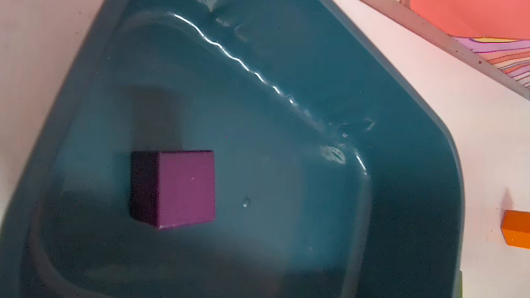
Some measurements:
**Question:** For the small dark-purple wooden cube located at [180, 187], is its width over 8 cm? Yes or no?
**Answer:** No

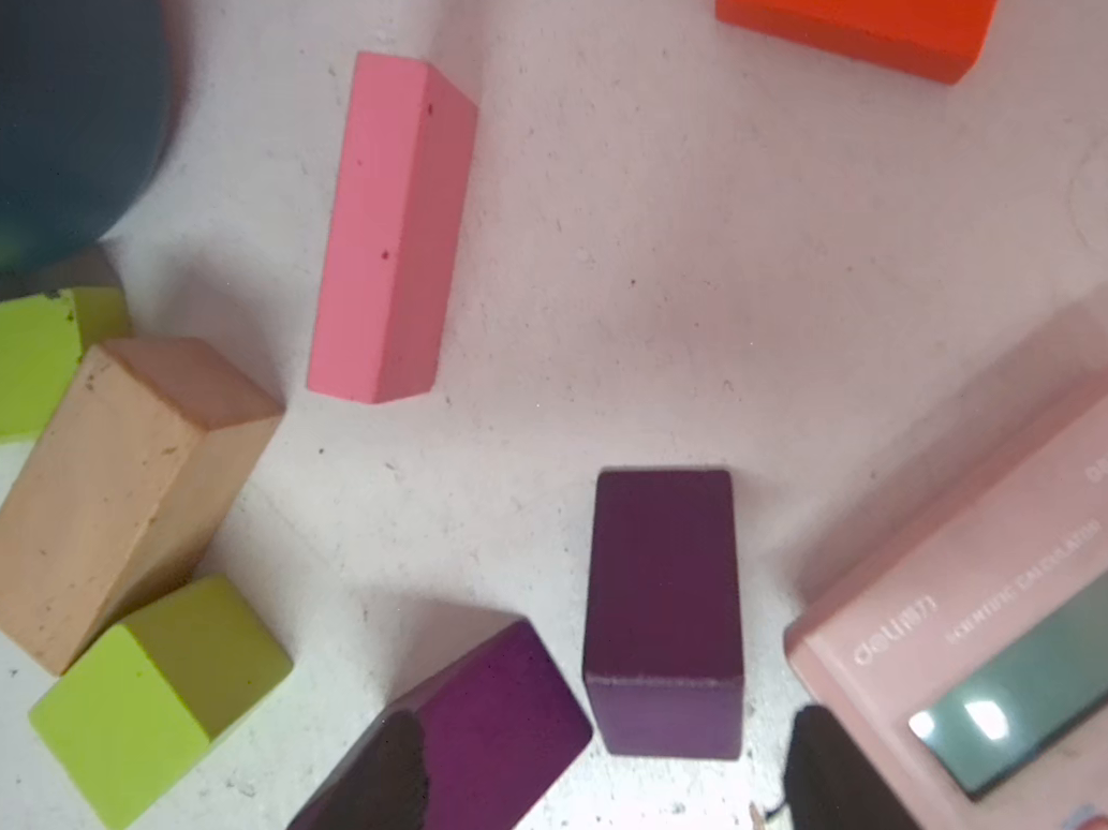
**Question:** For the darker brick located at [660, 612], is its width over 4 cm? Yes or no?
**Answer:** No

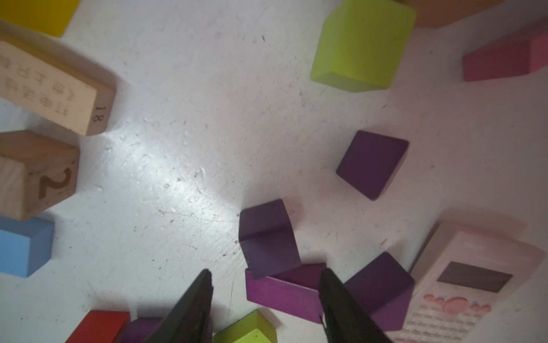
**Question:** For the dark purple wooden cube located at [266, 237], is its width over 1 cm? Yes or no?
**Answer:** Yes

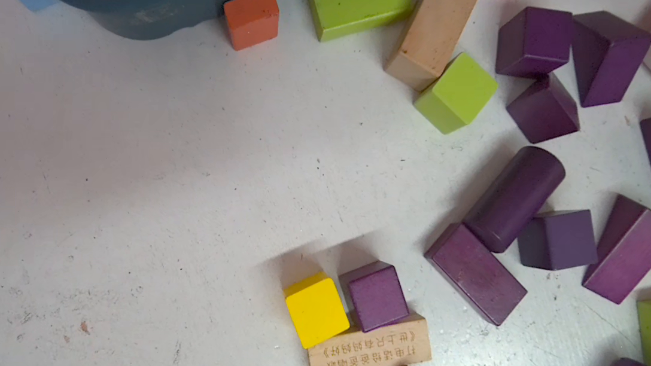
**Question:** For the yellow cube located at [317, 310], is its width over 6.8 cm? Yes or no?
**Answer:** No

